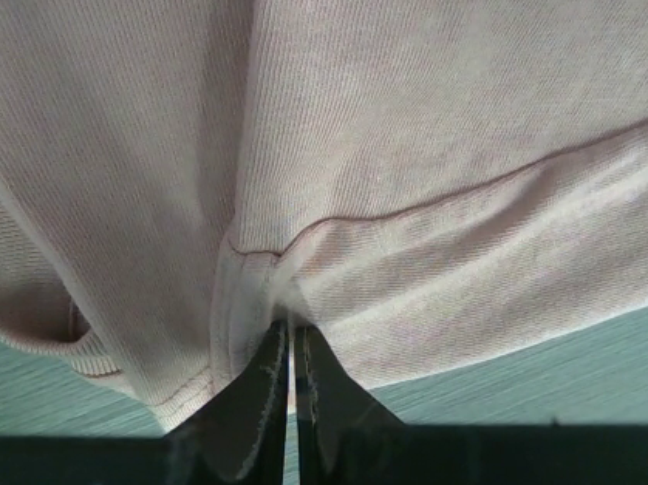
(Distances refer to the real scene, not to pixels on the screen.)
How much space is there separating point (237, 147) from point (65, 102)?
2.9 cm

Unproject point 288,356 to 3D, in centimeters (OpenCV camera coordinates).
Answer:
(-0.7, 2.4, 12.6)

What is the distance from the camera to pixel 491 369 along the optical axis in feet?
0.645

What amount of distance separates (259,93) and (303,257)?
0.037m

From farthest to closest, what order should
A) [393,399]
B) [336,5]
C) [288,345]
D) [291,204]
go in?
[393,399] > [288,345] > [291,204] > [336,5]

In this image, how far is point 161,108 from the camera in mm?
98

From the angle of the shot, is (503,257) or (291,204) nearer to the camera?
(291,204)

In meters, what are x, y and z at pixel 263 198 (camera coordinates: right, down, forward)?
(-0.011, -0.008, 0.107)

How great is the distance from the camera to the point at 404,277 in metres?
0.133

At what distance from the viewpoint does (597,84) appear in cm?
11.4

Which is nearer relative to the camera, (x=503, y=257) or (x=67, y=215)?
(x=67, y=215)

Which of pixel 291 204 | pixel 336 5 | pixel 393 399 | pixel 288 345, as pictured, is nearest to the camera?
pixel 336 5

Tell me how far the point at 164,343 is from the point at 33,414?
0.154ft

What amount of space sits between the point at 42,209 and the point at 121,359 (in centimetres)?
3.9

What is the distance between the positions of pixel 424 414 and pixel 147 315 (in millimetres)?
115

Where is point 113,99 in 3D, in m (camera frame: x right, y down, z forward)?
(-0.033, -0.022, 0.095)

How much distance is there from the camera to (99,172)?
102 millimetres

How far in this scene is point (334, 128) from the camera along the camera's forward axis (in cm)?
10.3

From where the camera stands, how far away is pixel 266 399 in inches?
3.74

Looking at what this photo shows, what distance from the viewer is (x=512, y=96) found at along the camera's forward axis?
11.2cm

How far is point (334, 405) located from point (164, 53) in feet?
0.195

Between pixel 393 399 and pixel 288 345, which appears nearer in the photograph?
pixel 288 345

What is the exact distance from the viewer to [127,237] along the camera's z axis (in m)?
0.112
